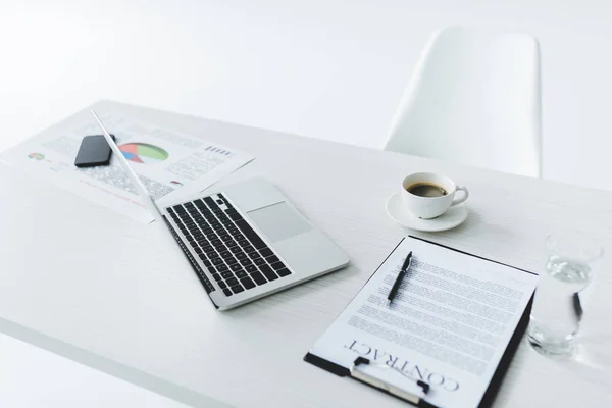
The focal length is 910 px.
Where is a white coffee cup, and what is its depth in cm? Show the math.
Pixel: (431, 202)
Edge pixels: (402, 194), (468, 196)
Size in pixels = √((468 - 402)² + (196 - 194)²) = 66 px
True size ≈ 10.4 cm
Depth = focal length × true size / size in pixels = 910 × 10.4 / 66 = 143.4 cm
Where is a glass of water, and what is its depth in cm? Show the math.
Pixel: (562, 293)
Edge pixels: (547, 353), (575, 235)
Size in pixels = √((575 - 547)² + (353 - 235)²) = 121 px
True size ≈ 16.1 cm
Depth = focal length × true size / size in pixels = 910 × 16.1 / 121 = 121.1 cm
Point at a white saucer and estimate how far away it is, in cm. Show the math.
Pixel: (424, 224)
Edge pixels: (387, 211), (464, 220)
Size in pixels = √((464 - 387)² + (220 - 211)²) = 78 px
True size ≈ 12.3 cm
Depth = focal length × true size / size in pixels = 910 × 12.3 / 78 = 143.5 cm
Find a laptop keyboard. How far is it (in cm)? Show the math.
Pixel: (226, 245)
Edge pixels: (181, 204), (267, 282)
Size in pixels = √((267 - 181)² + (282 - 204)²) = 116 px
True size ≈ 17.8 cm
Depth = focal length × true size / size in pixels = 910 × 17.8 / 116 = 139.6 cm
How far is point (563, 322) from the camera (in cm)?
119.6
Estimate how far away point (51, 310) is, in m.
1.28
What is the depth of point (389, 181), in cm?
156.0
